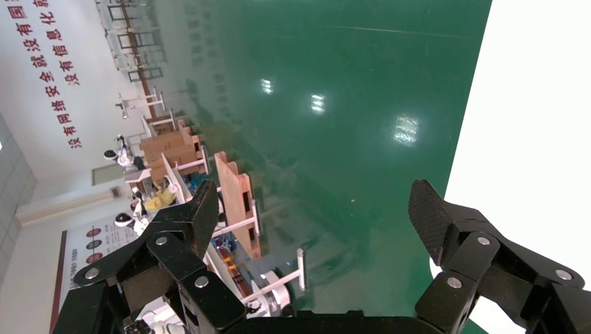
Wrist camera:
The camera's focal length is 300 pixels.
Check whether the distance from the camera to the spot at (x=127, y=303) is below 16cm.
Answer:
yes
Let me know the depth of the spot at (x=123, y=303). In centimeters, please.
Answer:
10cm
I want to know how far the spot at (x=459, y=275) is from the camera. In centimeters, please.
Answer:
9cm
